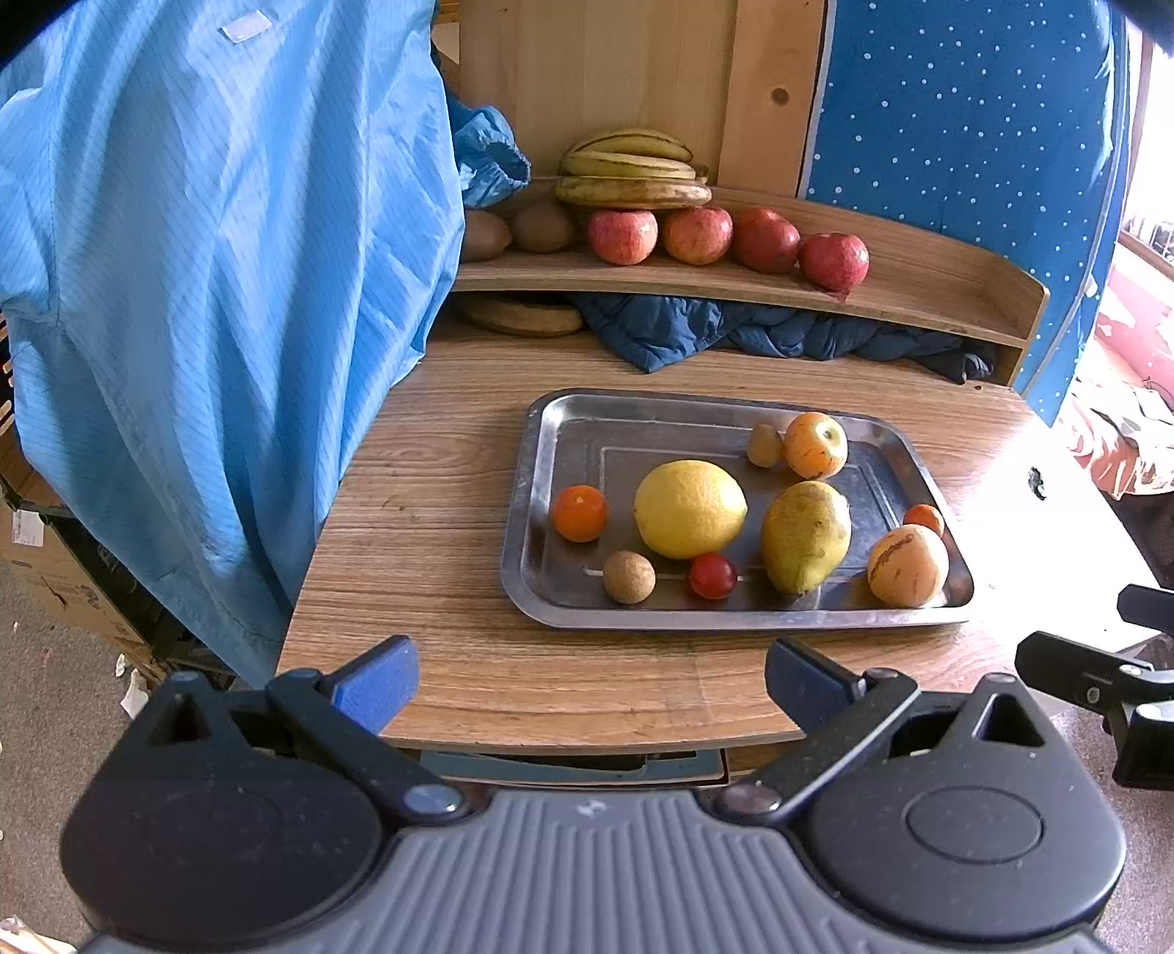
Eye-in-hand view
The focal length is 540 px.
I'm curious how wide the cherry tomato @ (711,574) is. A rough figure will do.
Approximately 1 inch.
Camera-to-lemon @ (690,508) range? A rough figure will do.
Approximately 12 inches.
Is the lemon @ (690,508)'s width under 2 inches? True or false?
False.
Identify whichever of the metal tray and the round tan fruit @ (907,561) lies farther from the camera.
The metal tray.
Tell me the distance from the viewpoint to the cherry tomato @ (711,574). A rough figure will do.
Approximately 12 inches.
